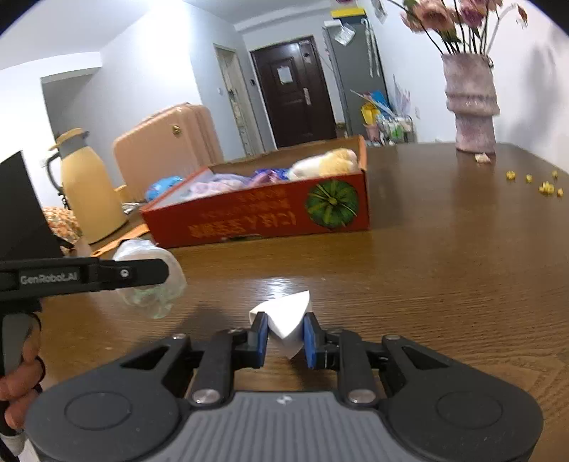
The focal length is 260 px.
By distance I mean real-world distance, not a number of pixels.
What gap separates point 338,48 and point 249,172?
2.83 metres

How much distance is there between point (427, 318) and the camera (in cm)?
17.2

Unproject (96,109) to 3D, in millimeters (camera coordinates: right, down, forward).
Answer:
(-2640, -2059, 2558)

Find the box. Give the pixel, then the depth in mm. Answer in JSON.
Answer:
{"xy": [249, 215], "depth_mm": 317}

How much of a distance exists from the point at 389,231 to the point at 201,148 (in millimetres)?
556

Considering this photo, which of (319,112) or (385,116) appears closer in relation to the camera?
(385,116)

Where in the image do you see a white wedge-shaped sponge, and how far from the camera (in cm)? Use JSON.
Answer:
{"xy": [290, 315], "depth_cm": 13.8}

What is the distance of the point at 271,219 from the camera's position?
31.2 cm

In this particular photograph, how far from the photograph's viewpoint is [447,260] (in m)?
0.22

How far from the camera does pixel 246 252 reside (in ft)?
1.04

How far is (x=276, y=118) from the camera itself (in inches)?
173.06

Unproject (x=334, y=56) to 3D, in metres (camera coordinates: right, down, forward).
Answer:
(0.546, -2.241, 2.305)

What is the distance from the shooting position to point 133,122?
8.623 ft

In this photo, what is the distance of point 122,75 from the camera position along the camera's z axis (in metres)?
2.28

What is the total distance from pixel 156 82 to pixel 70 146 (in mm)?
2712

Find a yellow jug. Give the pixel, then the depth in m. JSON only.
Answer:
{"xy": [89, 184], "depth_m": 0.526}

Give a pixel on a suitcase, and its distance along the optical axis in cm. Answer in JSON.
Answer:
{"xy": [166, 144], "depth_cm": 61.5}

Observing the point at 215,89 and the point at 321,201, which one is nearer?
the point at 321,201

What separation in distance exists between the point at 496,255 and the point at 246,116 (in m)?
4.15

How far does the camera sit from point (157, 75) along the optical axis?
227.1cm

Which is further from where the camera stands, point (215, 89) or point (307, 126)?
point (307, 126)
